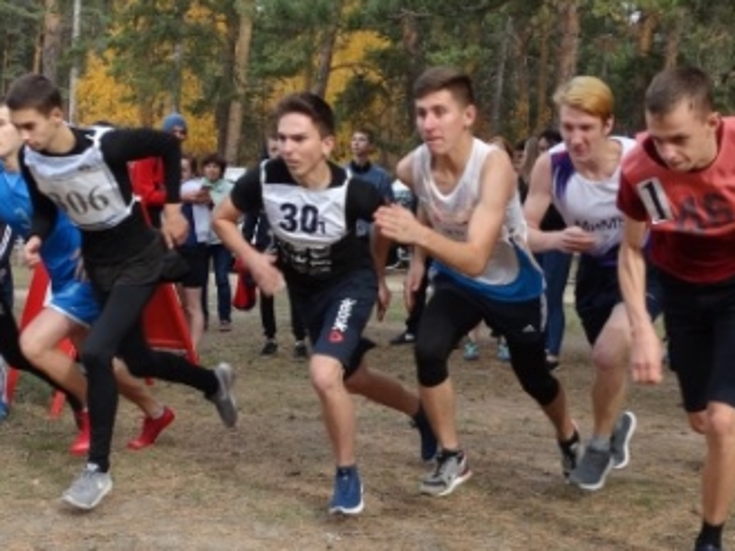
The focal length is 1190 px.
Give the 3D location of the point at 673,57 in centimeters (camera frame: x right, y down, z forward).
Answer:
(728, -517, 2941)

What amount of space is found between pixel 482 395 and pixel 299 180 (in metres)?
3.81

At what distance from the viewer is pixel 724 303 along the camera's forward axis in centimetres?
471

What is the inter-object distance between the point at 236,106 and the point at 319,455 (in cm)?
2398

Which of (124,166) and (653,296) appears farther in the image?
(653,296)

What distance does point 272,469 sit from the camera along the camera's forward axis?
20.8ft

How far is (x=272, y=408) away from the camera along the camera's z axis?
322 inches

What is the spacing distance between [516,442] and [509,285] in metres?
1.85

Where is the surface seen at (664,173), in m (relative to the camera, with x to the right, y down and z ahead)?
(1.13, -0.38, 4.67)

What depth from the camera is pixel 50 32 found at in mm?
26949

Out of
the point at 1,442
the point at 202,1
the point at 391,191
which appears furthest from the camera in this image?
the point at 202,1

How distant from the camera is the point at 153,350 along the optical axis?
6190 mm

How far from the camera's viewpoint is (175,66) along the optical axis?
29696 mm

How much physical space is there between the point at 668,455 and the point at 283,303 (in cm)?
836

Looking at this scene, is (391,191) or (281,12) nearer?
(391,191)

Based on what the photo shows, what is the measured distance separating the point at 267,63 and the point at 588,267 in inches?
974

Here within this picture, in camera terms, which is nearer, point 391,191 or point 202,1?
point 391,191

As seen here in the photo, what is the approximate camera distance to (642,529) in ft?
17.3

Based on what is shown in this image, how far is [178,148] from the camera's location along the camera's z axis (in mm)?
6073

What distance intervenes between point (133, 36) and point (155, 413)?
863 inches

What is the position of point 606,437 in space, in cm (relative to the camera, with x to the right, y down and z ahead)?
(119, 82, 598)

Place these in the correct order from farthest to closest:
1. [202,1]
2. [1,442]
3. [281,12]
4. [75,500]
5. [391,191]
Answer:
[202,1] → [281,12] → [391,191] → [1,442] → [75,500]

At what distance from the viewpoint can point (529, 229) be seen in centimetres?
606
